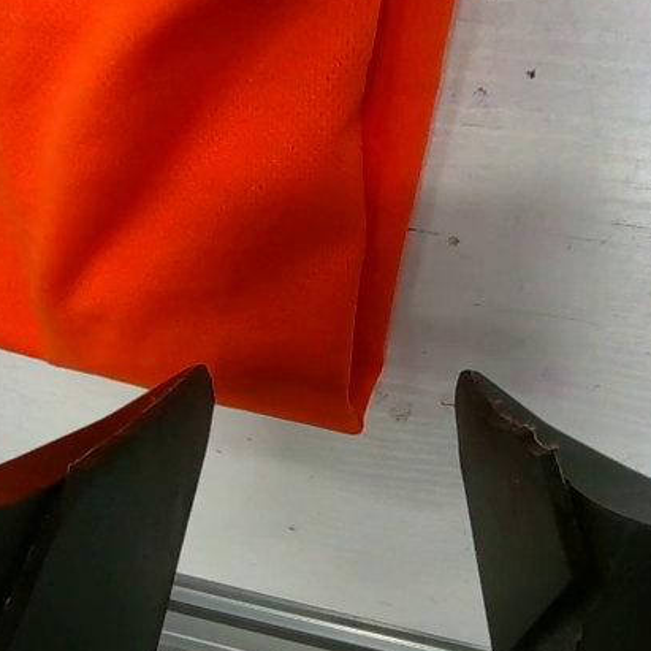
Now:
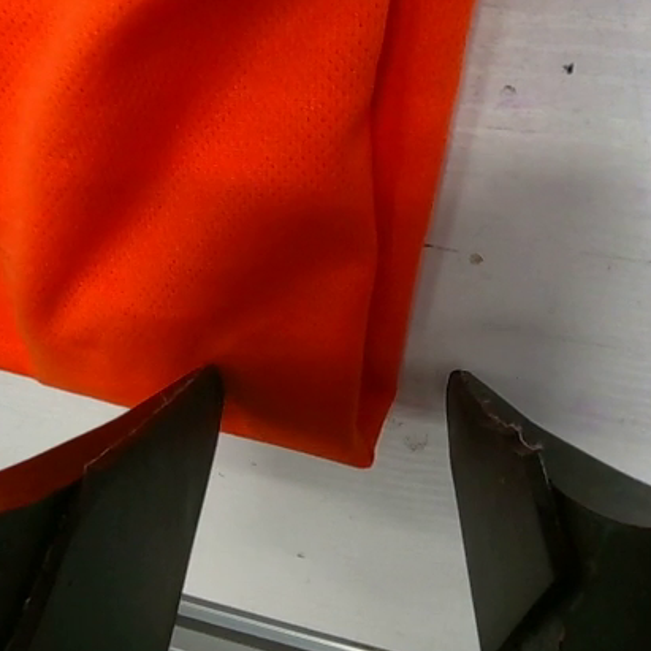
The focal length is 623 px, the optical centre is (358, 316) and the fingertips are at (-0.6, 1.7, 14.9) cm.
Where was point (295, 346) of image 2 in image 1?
[293, 319]
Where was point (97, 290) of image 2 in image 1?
[111, 270]
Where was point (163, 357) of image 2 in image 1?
[168, 334]
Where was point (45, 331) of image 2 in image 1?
[62, 310]
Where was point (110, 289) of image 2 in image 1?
[123, 269]
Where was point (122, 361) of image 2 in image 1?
[129, 339]
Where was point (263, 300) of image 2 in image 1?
[266, 277]
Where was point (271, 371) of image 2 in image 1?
[271, 343]
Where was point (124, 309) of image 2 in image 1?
[134, 288]
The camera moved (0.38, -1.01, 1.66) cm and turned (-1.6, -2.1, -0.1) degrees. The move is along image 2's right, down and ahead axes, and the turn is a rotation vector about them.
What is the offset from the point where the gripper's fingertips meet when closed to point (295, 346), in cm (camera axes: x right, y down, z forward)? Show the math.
In image 1: (293, 319)
Lens distortion: small
With the camera's turn undone = (293, 319) rotated by (1.6, 2.1, 0.1) degrees = (316, 302)
Shift in y = 302 − 346 = -44 px
Pixels from centre = 302 − 316 = -14 px
Depth = (focal length × move down − pixels from centre × move ahead) ÷ shift = (623 × (-1.01) − (-14) × 1.66) ÷ (-44) = (-629.23 − (-23.24)) ÷ (-44) = -605.99 ÷ (-44) = 13.8 cm
Right of the camera = (x − centre x) × depth ÷ focal length = (295 − 358) × 13.8 ÷ 623 = -1.4 cm
Down from the camera = (y − centre y) × depth ÷ focal length = (346 − 316) × 13.8 ÷ 623 = 0.7 cm
Offset = (right, down, depth) − fingertips = (-1.4, 0.7, 13.8) − (-0.6, 1.7, 14.9) = (-0.8, -1.0, -1.1) cm
If I closed now, would that point be between the fingertips? maybe
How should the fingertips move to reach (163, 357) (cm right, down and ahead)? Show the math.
In image 1: (168, 334)
Lens distortion: small
With the camera's turn undone = (168, 334) rotated by (1.6, 2.1, 0.1) degrees = (193, 316)
Shift in y = 316 − 357 = -41 px
Pixels from centre = 316 − 316 = 0 px
Depth = (focal length × move down − pixels from centre × move ahead) ÷ shift = (623 × (-1.01) − 0 × 1.66) ÷ (-41) = (-629.23 − 0) ÷ (-41) = -629.23 ÷ (-41) = 15.3 cm
Right of the camera = (x − centre x) × depth ÷ focal length = (163 − 358) × 15.3 ÷ 623 = -4.8 cm
Down from the camera = (y − centre y) × depth ÷ focal length = (357 − 316) × 15.3 ÷ 623 = 1.0 cm
Offset = (right, down, depth) − fingertips = (-4.8, 1.0, 15.3) − (-0.6, 1.7, 14.9) = (-4.2, -0.7, 0.4) cm
If I closed now, would that point be between the fingertips? maybe
